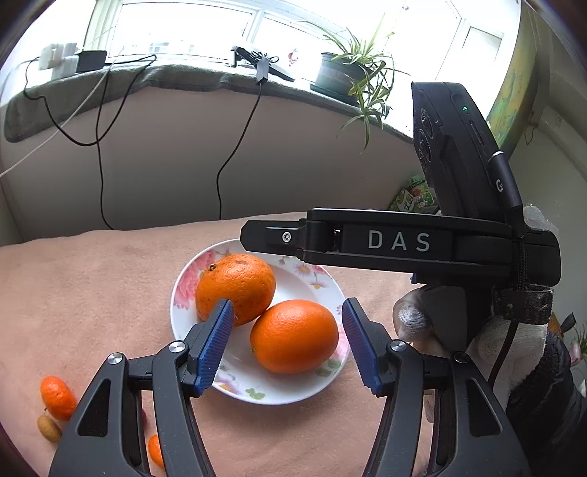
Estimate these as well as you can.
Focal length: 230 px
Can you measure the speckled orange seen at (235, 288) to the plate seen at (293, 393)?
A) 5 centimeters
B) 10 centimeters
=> B)
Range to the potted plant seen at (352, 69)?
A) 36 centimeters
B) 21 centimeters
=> A)
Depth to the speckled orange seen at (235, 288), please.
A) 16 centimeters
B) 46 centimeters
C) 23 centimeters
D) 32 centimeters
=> A)
